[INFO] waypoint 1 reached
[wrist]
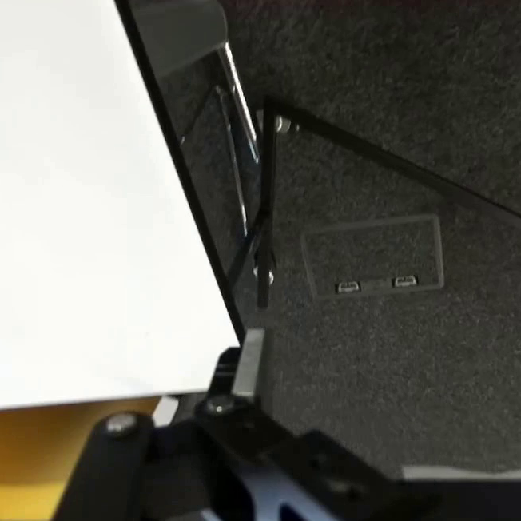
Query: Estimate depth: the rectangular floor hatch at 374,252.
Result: around 1.38 metres
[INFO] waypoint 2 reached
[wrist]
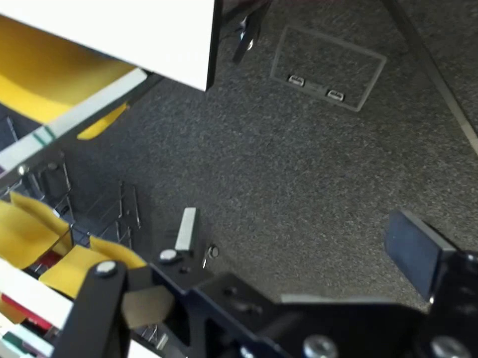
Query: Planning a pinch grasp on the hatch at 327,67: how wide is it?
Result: around 0.21 metres
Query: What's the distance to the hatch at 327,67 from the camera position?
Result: around 1.16 metres
